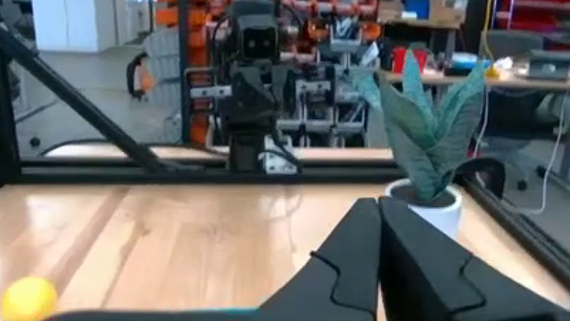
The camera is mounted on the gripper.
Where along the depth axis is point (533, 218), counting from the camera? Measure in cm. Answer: Close to 247.4 centimetres.
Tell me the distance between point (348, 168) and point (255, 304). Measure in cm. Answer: Roughly 37.0 centimetres in a straight line.
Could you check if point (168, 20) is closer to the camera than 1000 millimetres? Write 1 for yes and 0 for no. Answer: 0
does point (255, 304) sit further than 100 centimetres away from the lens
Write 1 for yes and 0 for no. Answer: 0
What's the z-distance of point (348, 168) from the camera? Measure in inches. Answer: Around 31.1 inches.
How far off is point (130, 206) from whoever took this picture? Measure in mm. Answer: About 676 millimetres.
